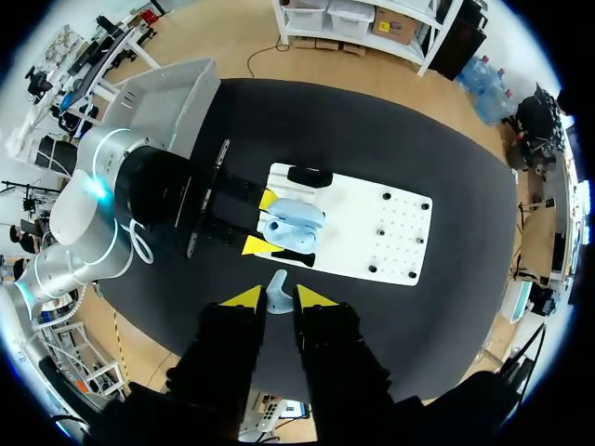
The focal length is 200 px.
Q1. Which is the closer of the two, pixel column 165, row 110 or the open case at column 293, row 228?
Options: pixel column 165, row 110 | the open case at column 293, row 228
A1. the open case at column 293, row 228

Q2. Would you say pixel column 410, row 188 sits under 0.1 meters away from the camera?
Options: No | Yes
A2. No

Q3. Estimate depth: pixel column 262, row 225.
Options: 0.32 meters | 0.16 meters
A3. 0.32 meters

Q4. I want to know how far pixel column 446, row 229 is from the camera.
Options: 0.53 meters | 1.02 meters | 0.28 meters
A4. 0.28 meters

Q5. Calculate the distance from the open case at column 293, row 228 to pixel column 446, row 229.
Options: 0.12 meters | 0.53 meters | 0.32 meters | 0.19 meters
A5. 0.32 meters

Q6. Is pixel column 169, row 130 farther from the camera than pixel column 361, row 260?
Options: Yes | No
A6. Yes

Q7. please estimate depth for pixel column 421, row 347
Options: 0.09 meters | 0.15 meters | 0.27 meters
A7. 0.27 meters

